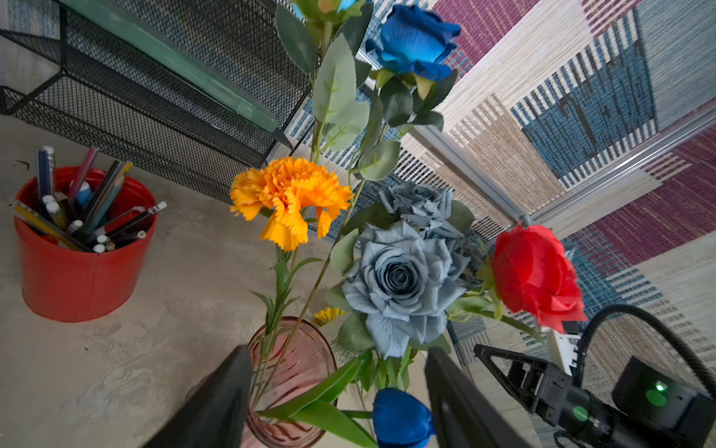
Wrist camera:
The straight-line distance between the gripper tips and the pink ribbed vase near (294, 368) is 20 centimeters.
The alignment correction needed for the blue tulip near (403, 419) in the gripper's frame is 4 centimeters right and 11 centimeters down.
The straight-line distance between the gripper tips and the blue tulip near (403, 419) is 12 centimeters.
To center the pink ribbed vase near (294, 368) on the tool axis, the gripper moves 5 centimeters left and 16 centimeters down.
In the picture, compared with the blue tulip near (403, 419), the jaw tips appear higher.
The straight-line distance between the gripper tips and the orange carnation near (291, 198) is 8 centimeters.
